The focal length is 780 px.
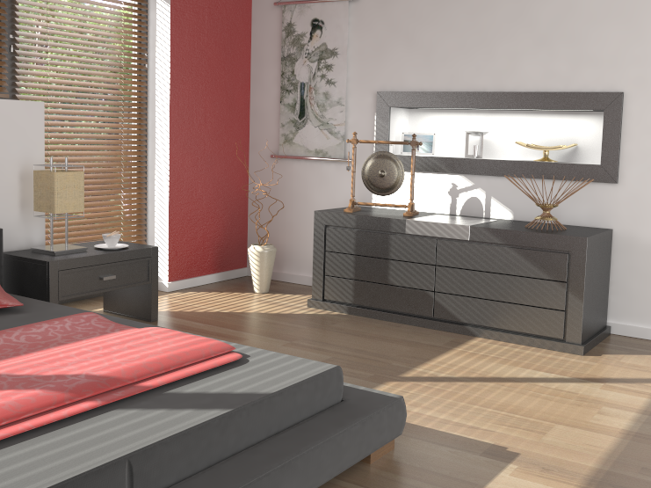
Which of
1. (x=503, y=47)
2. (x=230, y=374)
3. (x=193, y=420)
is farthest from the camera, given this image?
(x=503, y=47)

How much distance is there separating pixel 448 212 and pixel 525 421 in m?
2.11

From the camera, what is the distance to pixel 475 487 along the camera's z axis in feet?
8.03

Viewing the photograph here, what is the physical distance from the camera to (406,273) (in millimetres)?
4500

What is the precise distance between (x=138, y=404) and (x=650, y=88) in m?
3.25

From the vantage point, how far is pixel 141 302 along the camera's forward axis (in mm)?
4479

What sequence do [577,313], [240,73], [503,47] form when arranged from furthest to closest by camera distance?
1. [240,73]
2. [503,47]
3. [577,313]

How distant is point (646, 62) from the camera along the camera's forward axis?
414 cm

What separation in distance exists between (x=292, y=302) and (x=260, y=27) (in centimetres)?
204

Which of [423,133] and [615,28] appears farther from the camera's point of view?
[423,133]

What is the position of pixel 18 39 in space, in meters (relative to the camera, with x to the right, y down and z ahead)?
(-1.70, -1.14, 4.39)

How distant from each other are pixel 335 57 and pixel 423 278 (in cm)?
176

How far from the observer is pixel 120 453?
1916mm

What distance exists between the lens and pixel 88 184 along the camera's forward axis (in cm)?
486

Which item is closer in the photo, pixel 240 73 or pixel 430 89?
pixel 430 89

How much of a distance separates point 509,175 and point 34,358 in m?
3.04

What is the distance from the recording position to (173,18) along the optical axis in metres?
5.05

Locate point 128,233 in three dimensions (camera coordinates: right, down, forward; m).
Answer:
(-1.28, -0.07, 5.19)

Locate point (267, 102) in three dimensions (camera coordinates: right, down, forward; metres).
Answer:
(-0.42, -1.03, 5.66)

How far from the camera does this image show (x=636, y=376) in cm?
360

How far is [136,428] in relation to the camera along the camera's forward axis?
6.79ft

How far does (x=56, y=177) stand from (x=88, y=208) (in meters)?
0.92

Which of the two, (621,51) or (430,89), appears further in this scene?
(430,89)
